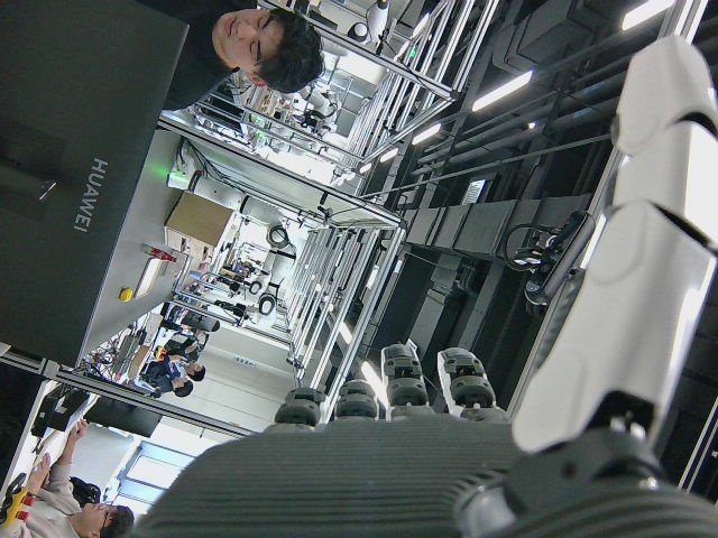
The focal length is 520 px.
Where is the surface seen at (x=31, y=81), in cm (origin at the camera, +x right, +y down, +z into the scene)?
(-43.9, -25.7, 69.0)

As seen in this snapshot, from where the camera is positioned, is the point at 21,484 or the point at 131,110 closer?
the point at 131,110

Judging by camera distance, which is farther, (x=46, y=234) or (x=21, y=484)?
(x=21, y=484)

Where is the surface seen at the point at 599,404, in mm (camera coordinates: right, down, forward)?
(43, 24, 94)

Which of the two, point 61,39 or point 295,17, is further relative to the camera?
point 295,17

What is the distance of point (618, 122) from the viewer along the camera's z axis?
0.178m

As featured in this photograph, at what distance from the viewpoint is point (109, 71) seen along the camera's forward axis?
69.3 centimetres

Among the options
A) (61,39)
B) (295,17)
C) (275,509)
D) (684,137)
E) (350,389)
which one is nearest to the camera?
(684,137)

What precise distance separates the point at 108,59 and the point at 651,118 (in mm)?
721

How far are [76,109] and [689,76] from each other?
742 mm

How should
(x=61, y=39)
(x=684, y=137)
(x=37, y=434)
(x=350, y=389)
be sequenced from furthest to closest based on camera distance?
(x=37, y=434) → (x=61, y=39) → (x=350, y=389) → (x=684, y=137)

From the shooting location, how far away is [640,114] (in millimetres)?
166

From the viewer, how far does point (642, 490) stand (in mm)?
83

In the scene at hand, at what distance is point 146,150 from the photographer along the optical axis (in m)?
0.719

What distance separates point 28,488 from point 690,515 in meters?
2.881

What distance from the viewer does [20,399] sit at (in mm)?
2174

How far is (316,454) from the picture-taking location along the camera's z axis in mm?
157

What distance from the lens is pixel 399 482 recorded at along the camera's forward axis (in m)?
0.132

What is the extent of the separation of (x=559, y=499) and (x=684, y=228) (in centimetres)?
5.9

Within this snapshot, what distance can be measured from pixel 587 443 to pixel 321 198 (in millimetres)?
2252

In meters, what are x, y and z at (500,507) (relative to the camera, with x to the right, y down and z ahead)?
(0.025, 0.042, 0.094)

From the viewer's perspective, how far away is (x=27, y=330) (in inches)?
29.92
